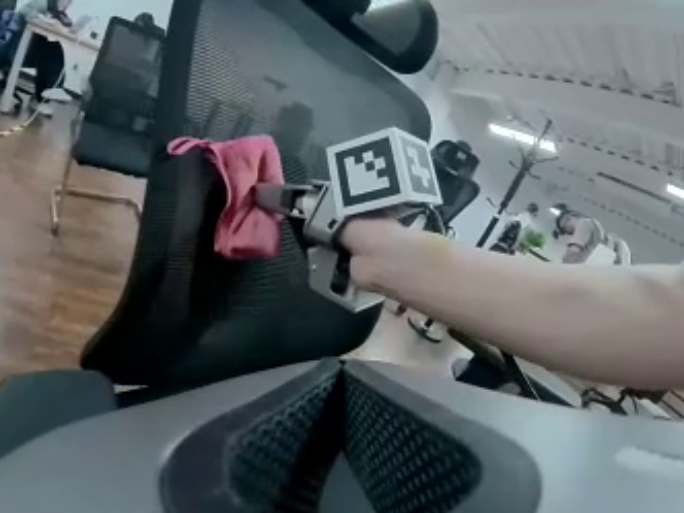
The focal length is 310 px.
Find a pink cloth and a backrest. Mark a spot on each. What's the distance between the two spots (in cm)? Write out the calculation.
Pink cloth: at (244, 192), depth ≈ 33.7 cm
Backrest: at (231, 89), depth ≈ 34.3 cm
Gap in the image plane ≈ 12.5 cm
Depth gap = 34.3 - 33.7 = 0.6 cm
Distance = sqrt(gap in the image plane^2 + depth gap^2) = sqrt(12.5^2 + 0.6^2) = 12.5 cm
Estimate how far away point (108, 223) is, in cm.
129.4
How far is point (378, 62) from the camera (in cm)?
53.7
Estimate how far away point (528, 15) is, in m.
2.127
